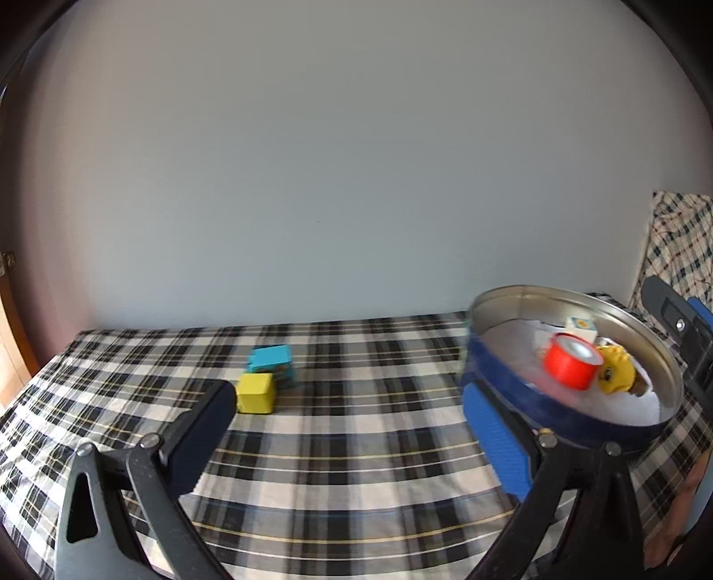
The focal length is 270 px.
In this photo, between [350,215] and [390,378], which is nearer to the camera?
[390,378]

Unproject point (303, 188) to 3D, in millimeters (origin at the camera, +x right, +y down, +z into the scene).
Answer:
(-57, -143, 315)

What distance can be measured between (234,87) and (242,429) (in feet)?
1.29

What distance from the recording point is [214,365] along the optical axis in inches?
11.14

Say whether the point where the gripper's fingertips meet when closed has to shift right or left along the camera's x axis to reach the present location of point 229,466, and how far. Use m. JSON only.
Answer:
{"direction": "left", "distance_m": 0.091}

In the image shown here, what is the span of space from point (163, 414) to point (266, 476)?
5.13 inches

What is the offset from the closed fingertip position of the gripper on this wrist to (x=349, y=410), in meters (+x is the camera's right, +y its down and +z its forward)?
(0.000, 0.058, 0.098)

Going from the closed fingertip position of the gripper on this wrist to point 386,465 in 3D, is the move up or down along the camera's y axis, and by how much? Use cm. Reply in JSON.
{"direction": "down", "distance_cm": 8.1}

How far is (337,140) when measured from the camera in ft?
0.96

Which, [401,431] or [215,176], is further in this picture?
[215,176]

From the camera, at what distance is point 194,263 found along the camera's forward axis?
1.113 feet

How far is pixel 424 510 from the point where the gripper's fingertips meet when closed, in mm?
107

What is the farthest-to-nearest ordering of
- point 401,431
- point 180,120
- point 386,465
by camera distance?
point 180,120
point 401,431
point 386,465

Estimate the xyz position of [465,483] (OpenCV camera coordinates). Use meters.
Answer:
(0.079, 0.123, 0.146)

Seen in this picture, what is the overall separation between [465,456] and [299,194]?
0.33 m

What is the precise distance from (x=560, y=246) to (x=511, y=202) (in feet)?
0.47

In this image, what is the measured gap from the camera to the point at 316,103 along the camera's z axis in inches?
10.65

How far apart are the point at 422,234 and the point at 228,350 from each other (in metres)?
0.29

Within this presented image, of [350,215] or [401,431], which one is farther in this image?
[350,215]

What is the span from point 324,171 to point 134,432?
14.03 inches

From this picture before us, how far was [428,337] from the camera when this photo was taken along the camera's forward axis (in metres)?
0.33

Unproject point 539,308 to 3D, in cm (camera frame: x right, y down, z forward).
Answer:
(24.4, 0.6, 29.1)

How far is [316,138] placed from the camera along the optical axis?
0.29 m

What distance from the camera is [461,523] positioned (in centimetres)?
11.9

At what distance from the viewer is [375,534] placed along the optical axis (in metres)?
0.12

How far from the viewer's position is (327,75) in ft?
0.83

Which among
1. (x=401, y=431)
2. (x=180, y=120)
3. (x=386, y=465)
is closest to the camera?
(x=386, y=465)
